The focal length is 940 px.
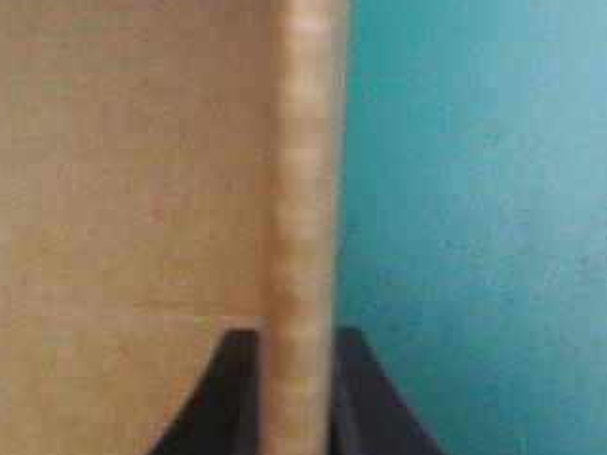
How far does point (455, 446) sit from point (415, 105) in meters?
0.15

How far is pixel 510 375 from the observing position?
394 mm

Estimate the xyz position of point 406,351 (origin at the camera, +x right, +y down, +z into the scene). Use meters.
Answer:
(0.044, 0.053, 0.410)

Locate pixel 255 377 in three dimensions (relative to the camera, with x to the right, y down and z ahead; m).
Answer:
(-0.005, 0.016, 0.103)

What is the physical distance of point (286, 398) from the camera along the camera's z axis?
8.1cm

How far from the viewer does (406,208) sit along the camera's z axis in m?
0.43

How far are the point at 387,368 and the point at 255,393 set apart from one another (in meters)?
0.32

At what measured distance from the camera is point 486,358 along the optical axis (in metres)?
0.40

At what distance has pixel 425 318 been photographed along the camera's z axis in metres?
0.41

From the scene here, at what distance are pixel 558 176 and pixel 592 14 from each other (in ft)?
0.26

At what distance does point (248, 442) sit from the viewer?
0.09 meters

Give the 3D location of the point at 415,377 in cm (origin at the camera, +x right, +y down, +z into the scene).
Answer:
(4.7, 6.3, 40.6)

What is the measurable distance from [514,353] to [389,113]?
12.3cm

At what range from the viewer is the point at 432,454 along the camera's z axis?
8.9cm

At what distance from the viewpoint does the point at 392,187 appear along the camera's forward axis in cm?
43.0

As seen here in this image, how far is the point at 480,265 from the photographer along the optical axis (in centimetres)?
40.9

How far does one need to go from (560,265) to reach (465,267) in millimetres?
39
